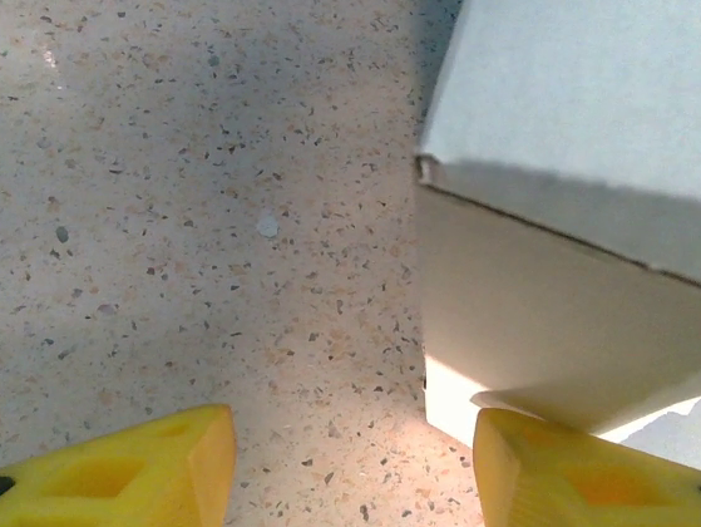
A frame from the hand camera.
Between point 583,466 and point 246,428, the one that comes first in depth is point 583,466.
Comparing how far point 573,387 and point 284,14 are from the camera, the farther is point 284,14.
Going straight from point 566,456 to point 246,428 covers 3.8 inches.
